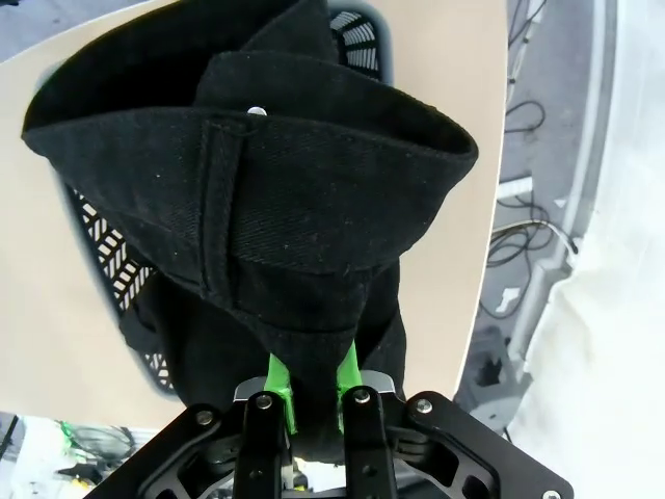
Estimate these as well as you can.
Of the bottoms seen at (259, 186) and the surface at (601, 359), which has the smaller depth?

The bottoms seen at (259, 186), it seems.

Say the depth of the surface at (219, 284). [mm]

About 108 mm.

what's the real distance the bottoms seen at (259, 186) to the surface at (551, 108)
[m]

1.489 m

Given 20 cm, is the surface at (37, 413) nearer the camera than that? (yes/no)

no

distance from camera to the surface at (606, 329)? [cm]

Depth: 125.7 cm.

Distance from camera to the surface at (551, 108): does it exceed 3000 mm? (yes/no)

no

